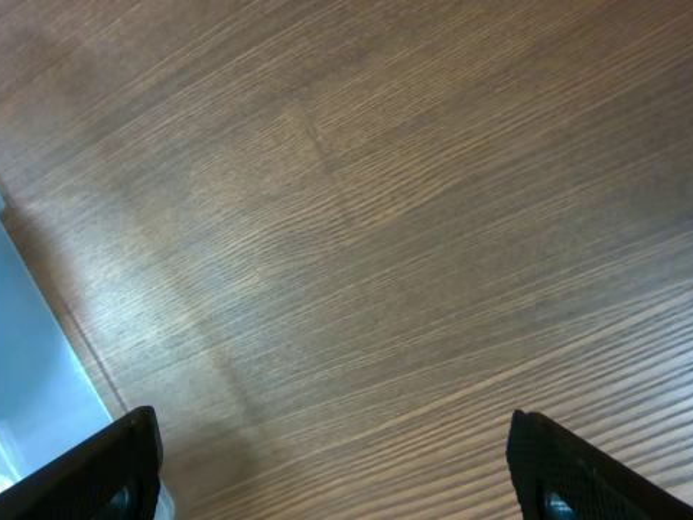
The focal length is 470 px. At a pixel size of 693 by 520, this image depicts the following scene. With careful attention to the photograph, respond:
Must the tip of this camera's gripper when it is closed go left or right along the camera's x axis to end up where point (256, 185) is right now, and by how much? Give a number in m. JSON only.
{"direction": "left", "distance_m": 0.061}

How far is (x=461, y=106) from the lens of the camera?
11.46 inches

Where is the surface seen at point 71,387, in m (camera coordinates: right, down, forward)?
(-0.209, 0.097, 0.353)

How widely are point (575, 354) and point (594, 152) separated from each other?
0.124 m

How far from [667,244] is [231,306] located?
279 mm

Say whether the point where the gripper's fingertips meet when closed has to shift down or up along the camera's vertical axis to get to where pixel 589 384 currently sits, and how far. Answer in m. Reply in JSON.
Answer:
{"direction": "down", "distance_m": 0.043}

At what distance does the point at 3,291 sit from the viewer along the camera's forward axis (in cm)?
35.8

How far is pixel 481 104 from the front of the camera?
28.9 centimetres

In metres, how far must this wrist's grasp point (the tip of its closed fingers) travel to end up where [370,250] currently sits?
0.217

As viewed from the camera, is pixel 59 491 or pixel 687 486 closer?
pixel 59 491

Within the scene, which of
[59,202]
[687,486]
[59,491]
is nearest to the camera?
[59,491]

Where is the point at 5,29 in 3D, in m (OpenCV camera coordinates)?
(-0.255, -0.172, 0.346)

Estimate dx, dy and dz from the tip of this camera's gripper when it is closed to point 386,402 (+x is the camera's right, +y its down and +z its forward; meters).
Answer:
(0.027, 0.060, 0.218)

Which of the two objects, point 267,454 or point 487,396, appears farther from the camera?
point 267,454

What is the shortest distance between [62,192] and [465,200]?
291 mm

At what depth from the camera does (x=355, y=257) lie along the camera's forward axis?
310 millimetres

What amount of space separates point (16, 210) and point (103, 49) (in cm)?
13.8

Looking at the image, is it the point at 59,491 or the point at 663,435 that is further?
the point at 663,435

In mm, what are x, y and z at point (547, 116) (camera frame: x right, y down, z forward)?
(122, -87, 283)

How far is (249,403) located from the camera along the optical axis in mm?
331

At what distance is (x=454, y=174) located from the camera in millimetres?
295

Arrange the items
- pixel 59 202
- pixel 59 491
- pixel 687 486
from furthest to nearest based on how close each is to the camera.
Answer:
pixel 59 202 > pixel 687 486 > pixel 59 491

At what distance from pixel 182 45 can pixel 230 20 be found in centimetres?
3.8

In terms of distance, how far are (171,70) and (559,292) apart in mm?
298

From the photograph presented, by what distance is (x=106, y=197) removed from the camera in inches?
13.38

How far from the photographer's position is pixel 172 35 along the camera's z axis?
32.2cm

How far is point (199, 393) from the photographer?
1.105ft
